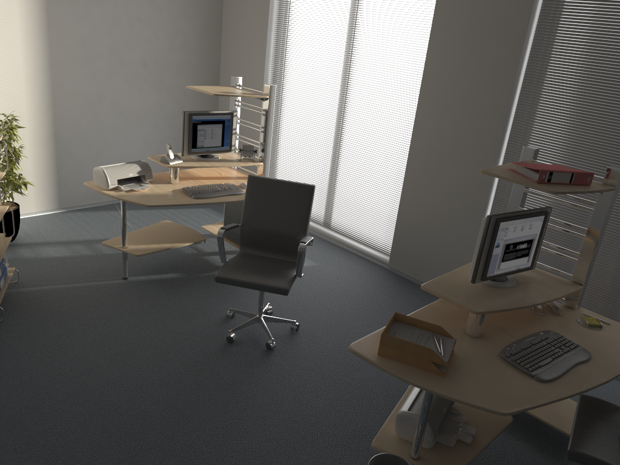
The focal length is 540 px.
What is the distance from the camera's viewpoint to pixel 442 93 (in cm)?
438

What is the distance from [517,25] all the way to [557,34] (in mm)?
277

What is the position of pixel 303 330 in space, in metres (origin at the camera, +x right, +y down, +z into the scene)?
(-0.05, 0.72, 3.94)

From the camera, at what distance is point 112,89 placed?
18.1 ft

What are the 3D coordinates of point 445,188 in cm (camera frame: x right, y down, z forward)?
(114, -37, 452)

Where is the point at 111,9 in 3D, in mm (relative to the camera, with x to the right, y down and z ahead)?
(-1945, -2181, 5249)

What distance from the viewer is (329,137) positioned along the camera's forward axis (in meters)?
5.59

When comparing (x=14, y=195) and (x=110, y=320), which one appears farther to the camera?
(x=14, y=195)

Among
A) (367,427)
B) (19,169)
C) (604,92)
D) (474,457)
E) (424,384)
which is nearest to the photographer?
(424,384)

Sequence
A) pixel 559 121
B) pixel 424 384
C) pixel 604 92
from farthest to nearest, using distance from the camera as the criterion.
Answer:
pixel 559 121
pixel 604 92
pixel 424 384

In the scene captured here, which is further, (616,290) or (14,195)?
(14,195)

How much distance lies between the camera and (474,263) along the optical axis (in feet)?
9.09

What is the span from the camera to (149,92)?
229 inches

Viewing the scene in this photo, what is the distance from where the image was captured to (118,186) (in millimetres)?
4152

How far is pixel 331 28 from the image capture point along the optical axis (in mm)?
5144

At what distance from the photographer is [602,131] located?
3666 millimetres

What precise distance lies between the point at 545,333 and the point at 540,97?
1.96m

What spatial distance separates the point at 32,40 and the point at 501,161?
4232 millimetres

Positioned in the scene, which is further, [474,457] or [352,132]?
[352,132]

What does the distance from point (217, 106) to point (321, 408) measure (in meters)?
4.38

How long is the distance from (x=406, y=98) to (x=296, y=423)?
116 inches

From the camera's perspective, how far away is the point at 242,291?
4.39 metres

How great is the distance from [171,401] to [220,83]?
4.33m
